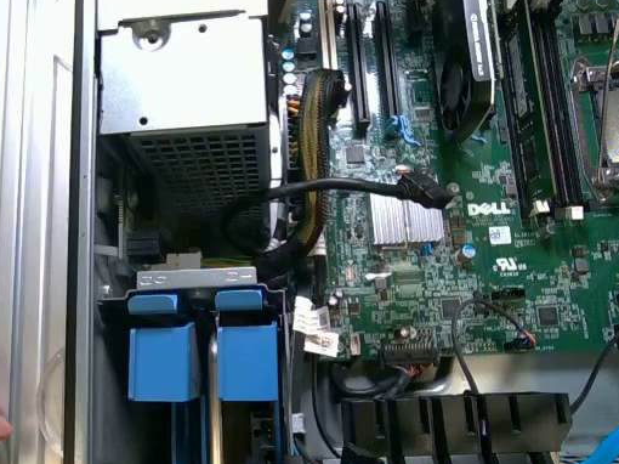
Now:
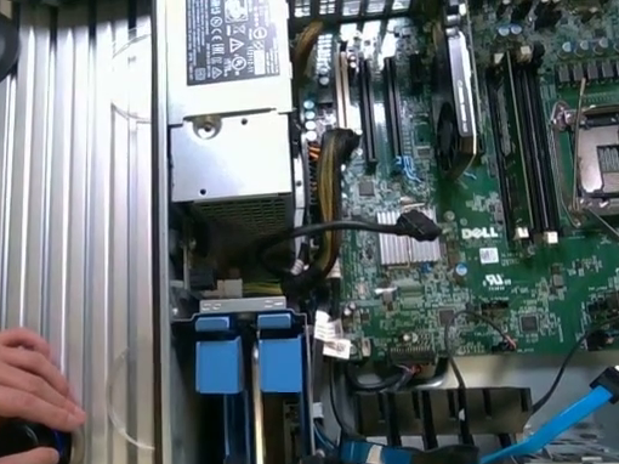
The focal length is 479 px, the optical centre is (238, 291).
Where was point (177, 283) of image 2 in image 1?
[109, 250]
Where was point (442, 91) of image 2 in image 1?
[449, 34]
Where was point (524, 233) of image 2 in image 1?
[544, 207]
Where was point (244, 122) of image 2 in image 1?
[202, 28]
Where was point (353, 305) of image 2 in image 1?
[340, 293]
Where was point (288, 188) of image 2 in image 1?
[260, 118]
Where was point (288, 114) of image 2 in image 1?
[262, 20]
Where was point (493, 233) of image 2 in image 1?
[504, 210]
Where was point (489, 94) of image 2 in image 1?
[500, 44]
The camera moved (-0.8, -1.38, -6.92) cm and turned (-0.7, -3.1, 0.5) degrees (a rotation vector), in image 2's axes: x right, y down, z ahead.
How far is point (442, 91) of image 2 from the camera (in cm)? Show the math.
Same point in image 1: (449, 34)
Lens distortion: small
Without the rotation = (449, 34) rotated by (0.7, 3.1, -0.5) degrees = (480, 18)
Disparity in y = 18 - 91 = -73 px
Pixels from centre = 18 - 291 = -273 px
Depth = (focal length * move down - pixels from centre * move ahead) / disparity = (479 * (-1.38) - (-273) * (-6.92)) / (-73) = (-661.02 - 1889.16) / (-73) = -2550.18 / (-73) = 34.9 cm
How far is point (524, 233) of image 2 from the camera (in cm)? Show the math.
Same point in image 1: (544, 207)
Lens distortion: small
Without the rotation = (544, 207) rotated by (0.7, 3.1, -0.5) degrees = (582, 195)
Disparity in x = 582 - 524 = 58 px
Pixels from centre = 582 - 238 = 344 px
Depth = (focal length * move right - pixels from centre * move ahead) / disparity = (479 * (-0.8) - 344 * (-6.92)) / 58 = (-383.2 - (-2380.48)) / 58 = 1997.28 / 58 = 34.4 cm
